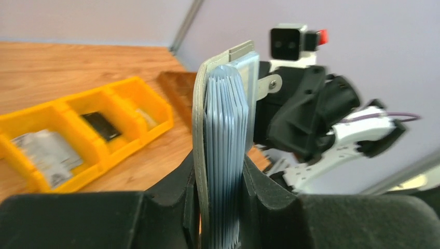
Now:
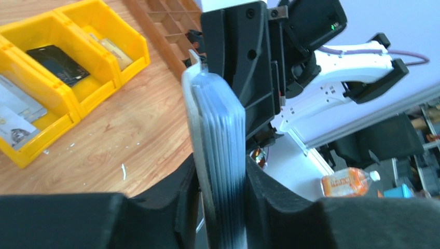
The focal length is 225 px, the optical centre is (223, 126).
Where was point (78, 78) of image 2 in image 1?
[112, 137]
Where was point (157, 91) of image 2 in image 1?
[178, 150]
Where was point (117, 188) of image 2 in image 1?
hidden
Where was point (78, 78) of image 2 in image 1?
[112, 136]
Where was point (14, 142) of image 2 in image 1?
[53, 185]
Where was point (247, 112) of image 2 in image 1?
hidden
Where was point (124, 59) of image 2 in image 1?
[152, 123]
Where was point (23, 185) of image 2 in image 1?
hidden
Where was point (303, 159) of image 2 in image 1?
hidden
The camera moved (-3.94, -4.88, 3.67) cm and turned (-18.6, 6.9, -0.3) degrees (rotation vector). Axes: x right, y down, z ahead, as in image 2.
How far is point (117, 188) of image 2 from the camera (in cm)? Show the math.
In image 1: hidden, so can't triangulate
Depth by eye ≈ 43.6 cm
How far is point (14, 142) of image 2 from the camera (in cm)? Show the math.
In image 1: (53, 185)
Lens distortion: small
Without the rotation = (53, 185) rotated by (18.6, -6.9, 0.3) degrees = (13, 112)
Shift in y = 112 - 142 = -30 px
Pixels from centre = 112 - 126 = -14 px
Depth = (focal length · move down - pixels from centre · move ahead) / shift = (225 · (-4.88) - (-14) · 3.67) / (-30) = (-1098 - (-51.38)) / (-30) = -1046.62 / (-30) = 34.9 cm
